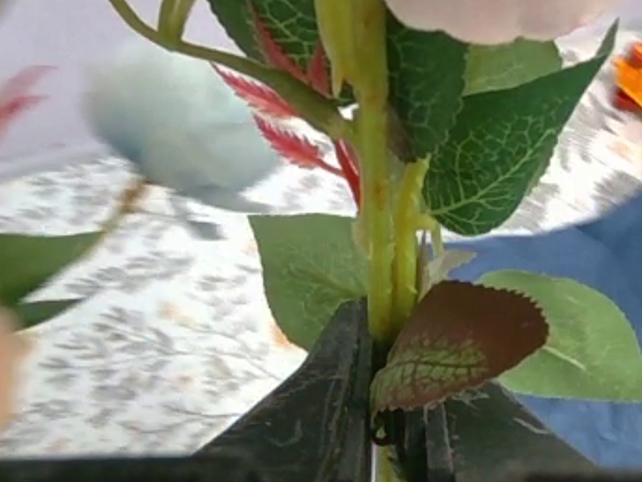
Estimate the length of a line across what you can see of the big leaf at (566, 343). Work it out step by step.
Physical span ≈ 1.9 cm
Edges: (563, 396), (571, 280)
Span in the image = √((571 − 563)² + (396 − 280)²) = 116 px
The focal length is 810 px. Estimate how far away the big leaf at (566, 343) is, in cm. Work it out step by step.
Depth = focal length × physical span ÷ span in the image = 810 × 1.9 ÷ 116 = 13.3 cm
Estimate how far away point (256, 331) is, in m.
0.629
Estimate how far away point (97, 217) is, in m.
0.708
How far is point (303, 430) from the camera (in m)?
0.084
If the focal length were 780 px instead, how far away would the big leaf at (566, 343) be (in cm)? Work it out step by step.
Depth = focal length × physical span ÷ span in the image = 780 × 1.9 ÷ 116 = 12.8 cm
